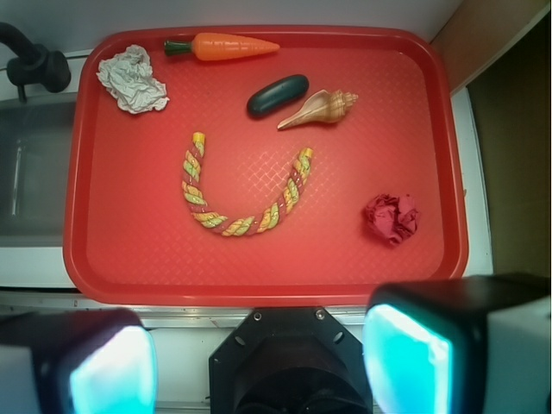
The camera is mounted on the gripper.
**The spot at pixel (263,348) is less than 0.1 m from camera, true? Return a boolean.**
False

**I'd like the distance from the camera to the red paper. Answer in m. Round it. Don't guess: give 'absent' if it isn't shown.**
0.27

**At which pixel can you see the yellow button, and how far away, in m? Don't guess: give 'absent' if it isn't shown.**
absent

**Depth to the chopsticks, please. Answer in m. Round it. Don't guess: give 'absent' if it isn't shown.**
absent

